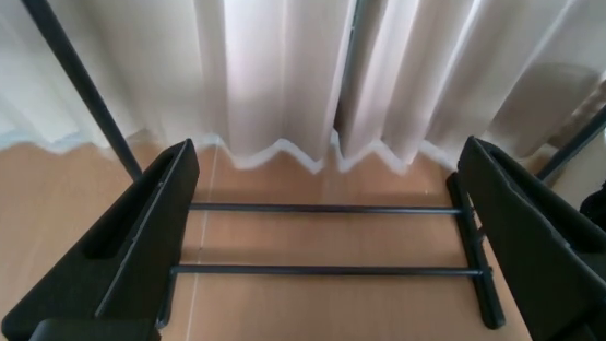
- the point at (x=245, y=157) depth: 1017 mm
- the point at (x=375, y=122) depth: 938 mm
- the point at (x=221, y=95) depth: 836 mm
